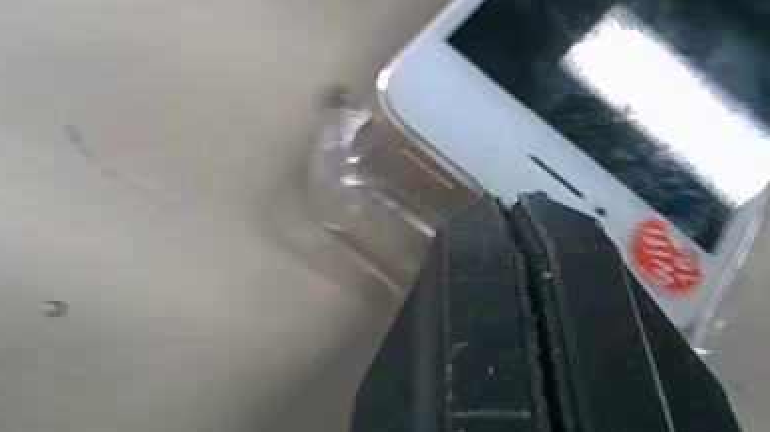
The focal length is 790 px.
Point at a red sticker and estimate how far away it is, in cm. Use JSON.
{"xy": [671, 267], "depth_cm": 11.0}
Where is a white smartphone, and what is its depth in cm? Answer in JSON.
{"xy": [631, 68], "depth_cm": 12.7}
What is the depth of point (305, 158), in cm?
10.9
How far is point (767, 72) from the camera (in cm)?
14.0
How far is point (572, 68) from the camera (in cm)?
12.1
